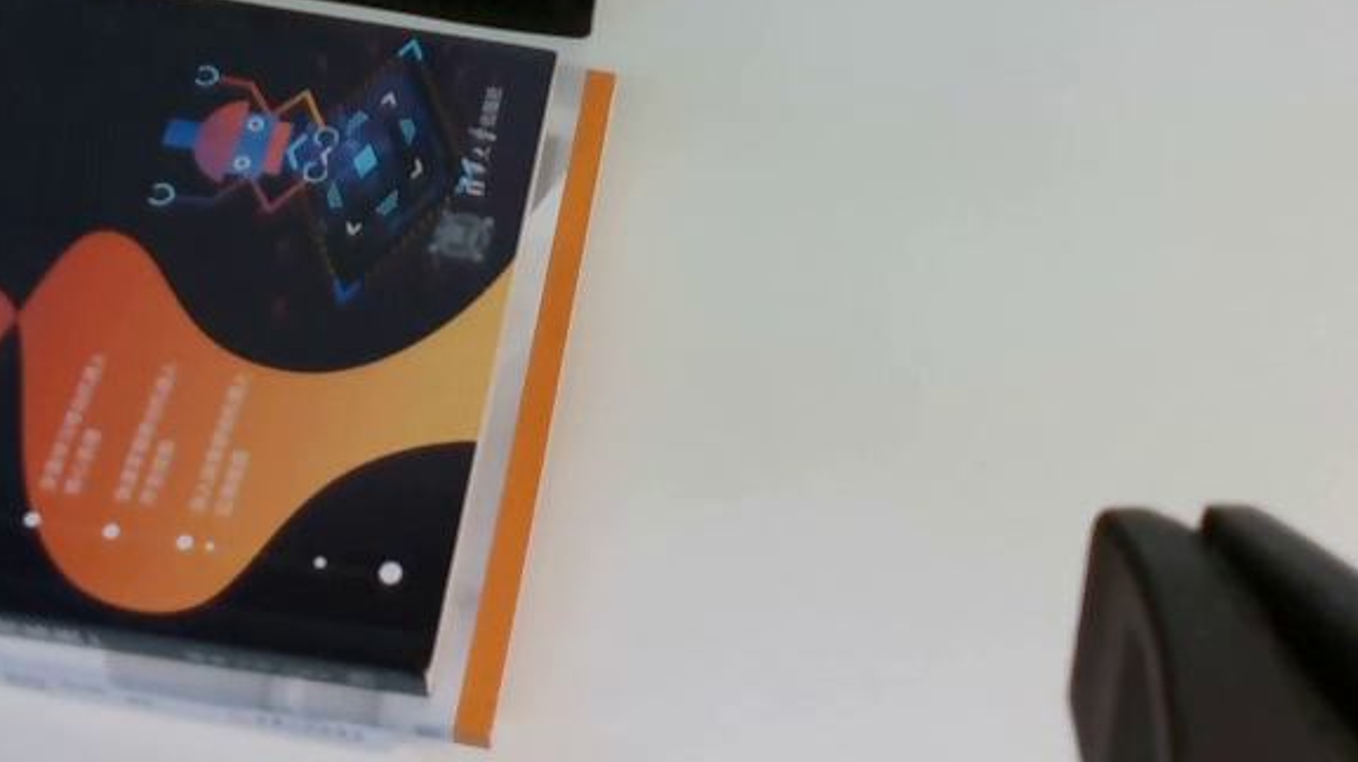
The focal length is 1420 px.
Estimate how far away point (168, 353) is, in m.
0.305
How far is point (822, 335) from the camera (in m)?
0.367
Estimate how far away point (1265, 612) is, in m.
0.096
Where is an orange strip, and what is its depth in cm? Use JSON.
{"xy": [521, 490], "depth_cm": 33.1}
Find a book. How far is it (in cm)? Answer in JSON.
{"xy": [229, 266], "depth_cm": 31.7}
